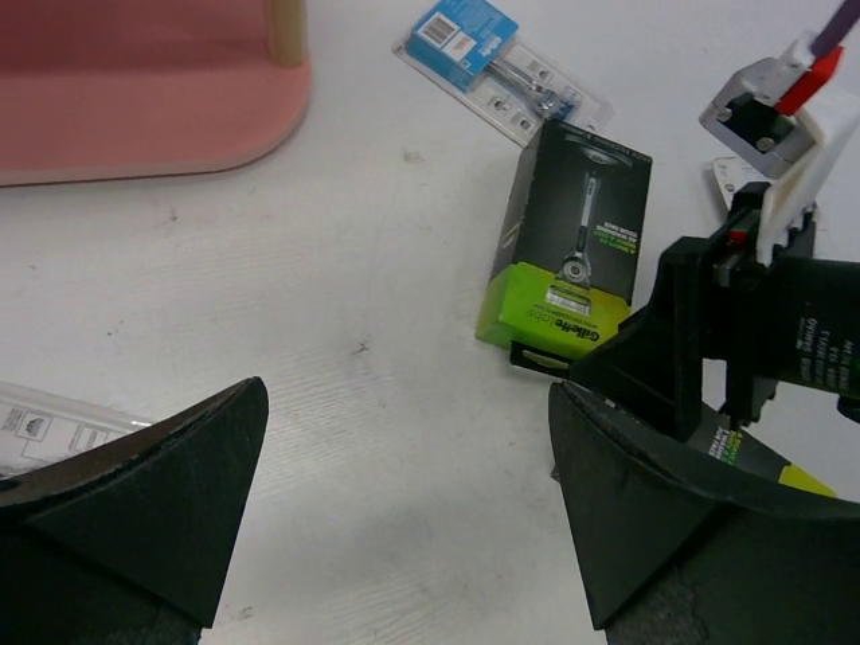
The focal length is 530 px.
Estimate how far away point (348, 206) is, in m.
0.422
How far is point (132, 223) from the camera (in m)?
0.380
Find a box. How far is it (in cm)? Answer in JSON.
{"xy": [559, 294], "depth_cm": 38.0}
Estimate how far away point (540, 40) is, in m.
0.516
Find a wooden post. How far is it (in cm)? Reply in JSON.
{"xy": [290, 30], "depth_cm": 38.0}
